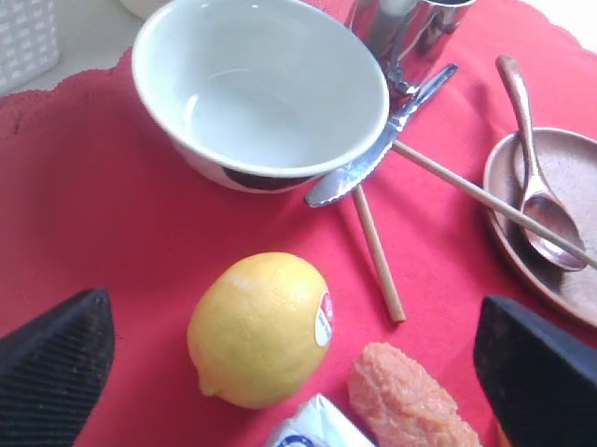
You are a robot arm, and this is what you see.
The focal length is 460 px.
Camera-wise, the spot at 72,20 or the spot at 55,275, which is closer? spot at 55,275
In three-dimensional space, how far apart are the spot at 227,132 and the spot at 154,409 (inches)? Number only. 6
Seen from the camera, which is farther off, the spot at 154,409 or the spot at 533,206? spot at 533,206
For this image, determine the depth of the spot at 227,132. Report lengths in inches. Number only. 10
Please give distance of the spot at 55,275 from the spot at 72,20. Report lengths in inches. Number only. 7
